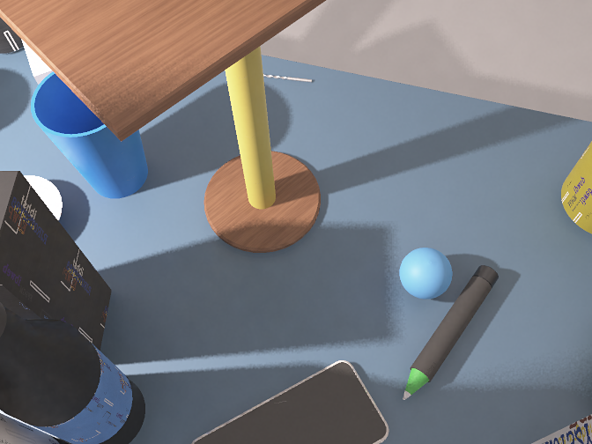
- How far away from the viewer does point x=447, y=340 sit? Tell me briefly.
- 478 mm.
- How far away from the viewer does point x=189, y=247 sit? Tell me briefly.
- 543 mm.
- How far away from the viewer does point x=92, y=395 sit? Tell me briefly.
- 365 mm.
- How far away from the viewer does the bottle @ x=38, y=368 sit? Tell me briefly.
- 319 mm.
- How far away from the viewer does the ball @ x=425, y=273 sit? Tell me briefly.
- 481 mm.
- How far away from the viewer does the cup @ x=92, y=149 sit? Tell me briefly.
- 484 mm.
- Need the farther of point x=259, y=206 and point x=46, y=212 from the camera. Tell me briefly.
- Farther: point x=259, y=206
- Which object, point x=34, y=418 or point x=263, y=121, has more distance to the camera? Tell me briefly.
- I think point x=263, y=121.
